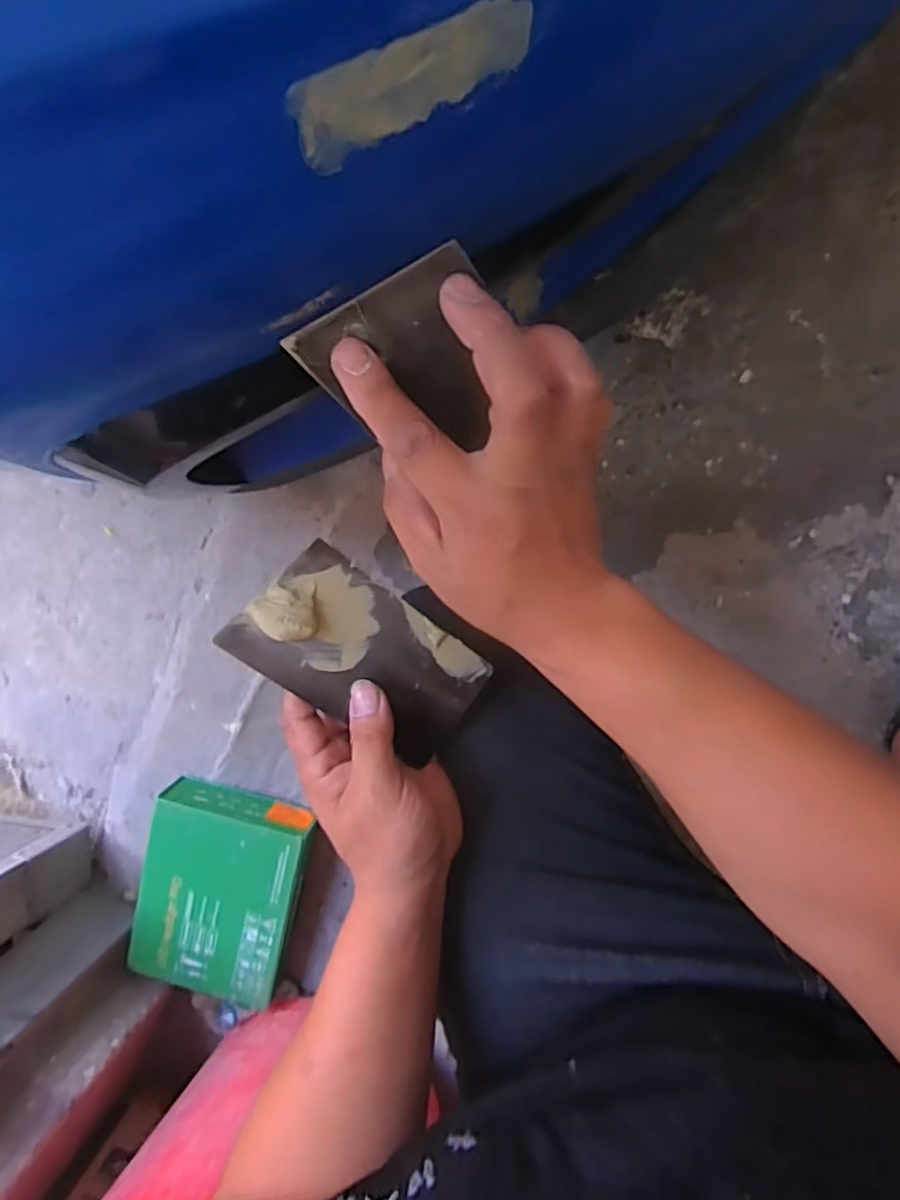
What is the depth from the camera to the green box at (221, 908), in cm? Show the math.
Edges: (242, 789), (190, 992)
Actual size across the line of sight ≈ 23.3 cm
Apparent size = √((242 - 190)² + (992 - 789)²) = 210 px
Focal length ≈ 660 px
Depth = focal length × actual size / apparent size = 660 × 23.3 / 210 = 73.2 cm
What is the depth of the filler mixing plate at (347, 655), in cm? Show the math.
Edges: (265, 591), (456, 724)
Actual size across the line of sight ≈ 12.5 cm
Apparent size = √((456 - 265)² + (724 - 591)²) = 233 px
Depth = focal length × actual size / apparent size = 660 × 12.5 / 233 = 35.4 cm
